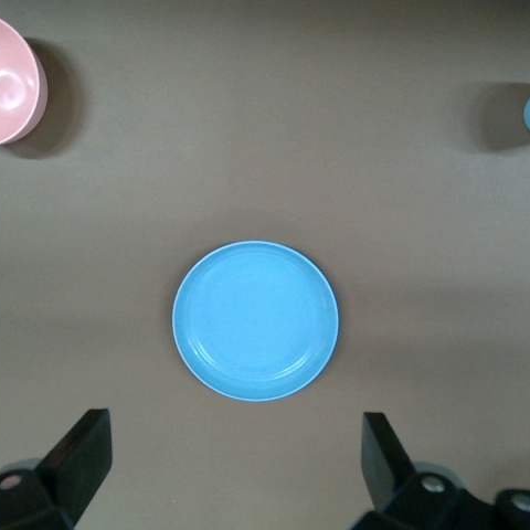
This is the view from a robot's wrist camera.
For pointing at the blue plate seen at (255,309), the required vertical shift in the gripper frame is down.
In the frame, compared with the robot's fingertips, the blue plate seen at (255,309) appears higher.
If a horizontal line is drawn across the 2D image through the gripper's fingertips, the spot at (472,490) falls below it.
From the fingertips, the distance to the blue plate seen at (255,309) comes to 14.2 inches.
